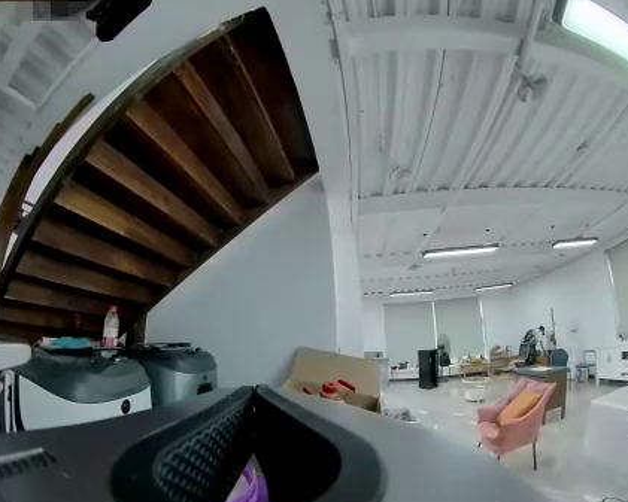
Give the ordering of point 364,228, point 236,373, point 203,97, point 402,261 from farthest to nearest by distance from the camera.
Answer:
1. point 402,261
2. point 364,228
3. point 236,373
4. point 203,97

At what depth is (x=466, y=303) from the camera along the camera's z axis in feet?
16.390

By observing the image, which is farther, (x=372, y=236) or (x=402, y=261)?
(x=402, y=261)

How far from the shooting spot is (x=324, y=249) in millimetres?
1719

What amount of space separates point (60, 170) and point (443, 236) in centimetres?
416.7

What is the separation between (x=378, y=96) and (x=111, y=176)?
163.6 cm

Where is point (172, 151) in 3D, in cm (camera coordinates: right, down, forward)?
(-69.3, -54.0, 97.1)

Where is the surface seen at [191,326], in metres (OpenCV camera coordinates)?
(-0.969, 0.611, 1.562)

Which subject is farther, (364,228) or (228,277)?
(364,228)

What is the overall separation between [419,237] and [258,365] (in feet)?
9.858

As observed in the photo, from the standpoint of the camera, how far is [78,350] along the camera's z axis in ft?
1.566

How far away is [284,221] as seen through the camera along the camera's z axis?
1802 mm

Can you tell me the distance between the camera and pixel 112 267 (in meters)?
1.100

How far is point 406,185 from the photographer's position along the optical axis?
2327mm

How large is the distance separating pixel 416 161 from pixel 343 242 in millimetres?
988

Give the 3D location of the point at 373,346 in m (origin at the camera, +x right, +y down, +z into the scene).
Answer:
(1.497, 2.229, 5.193)

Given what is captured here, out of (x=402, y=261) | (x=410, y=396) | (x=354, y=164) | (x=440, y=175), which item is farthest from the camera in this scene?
(x=410, y=396)

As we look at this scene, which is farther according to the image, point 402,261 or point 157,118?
point 402,261

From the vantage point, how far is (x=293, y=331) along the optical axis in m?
1.523

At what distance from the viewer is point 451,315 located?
16.315 feet

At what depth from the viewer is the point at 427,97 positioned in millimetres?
1392

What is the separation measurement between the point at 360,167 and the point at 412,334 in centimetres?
461.9

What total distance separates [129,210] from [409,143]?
6.921 feet
